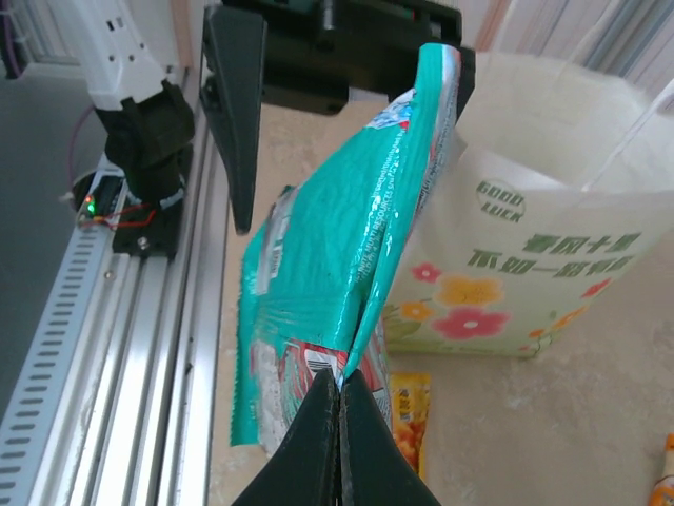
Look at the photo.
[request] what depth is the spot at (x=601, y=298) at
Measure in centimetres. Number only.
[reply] 53.4
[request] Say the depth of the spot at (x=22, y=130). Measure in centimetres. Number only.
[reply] 57.9
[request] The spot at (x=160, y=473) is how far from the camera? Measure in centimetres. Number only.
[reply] 34.9
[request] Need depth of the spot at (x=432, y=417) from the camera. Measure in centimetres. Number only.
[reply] 40.7
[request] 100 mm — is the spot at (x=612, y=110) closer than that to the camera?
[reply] No.
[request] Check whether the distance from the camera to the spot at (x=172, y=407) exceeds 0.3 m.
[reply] Yes.
